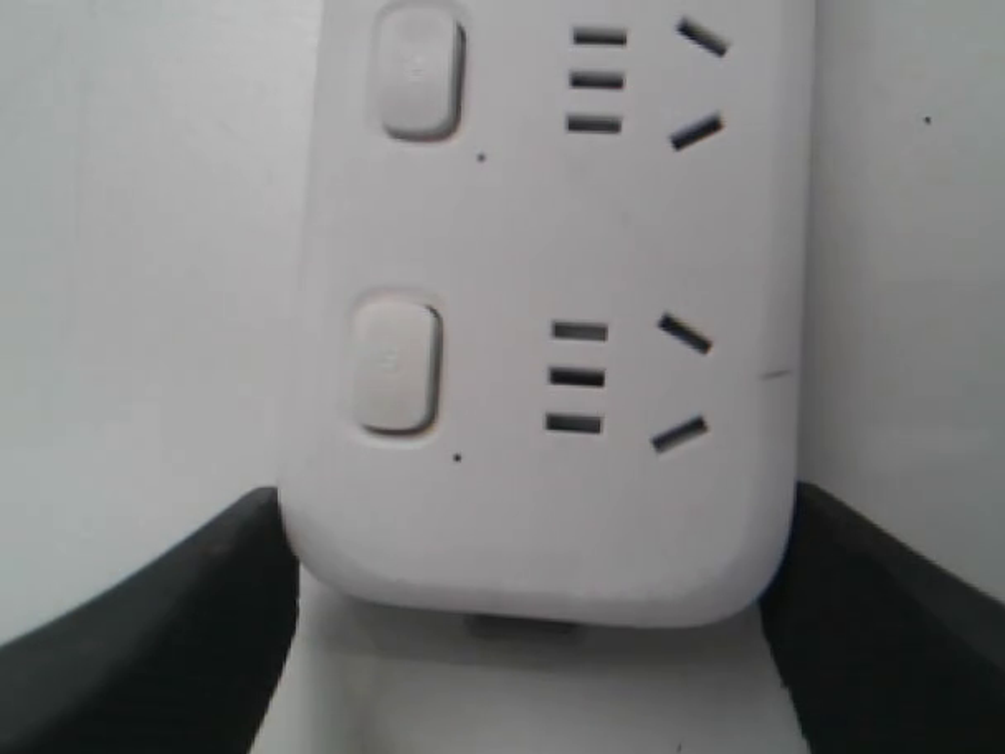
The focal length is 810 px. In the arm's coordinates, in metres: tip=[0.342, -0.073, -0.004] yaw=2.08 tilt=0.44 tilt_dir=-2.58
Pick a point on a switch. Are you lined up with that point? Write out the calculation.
Switch: at (420, 40)
Going straight down, the gripper lands at: (537, 577)
Gap right in the picture ~ -0.017 m
Gap up in the picture ~ 0.078 m
Picture right, in the arm's axes = (cos(yaw), sin(yaw)) = (cos(2.08), sin(2.08)) = (-0.487, 0.873)
Picture up, in the arm's axes = (-sin(yaw), cos(yaw)) = (-0.873, -0.487)
Move = gap right * picture right + gap up * picture up = -0.017 * (-0.487, 0.873) + 0.078 * (-0.873, -0.487) = (-0.060, -0.053) m
New position = tip + move = (0.342, -0.073) + (-0.060, -0.053) = (0.282, -0.126) m
Distance to move = sqrt((-0.060)**2 + (-0.053)**2) = 0.080 m
Lined up (within 0.02 m)? 0.080 >= 0.02, so no
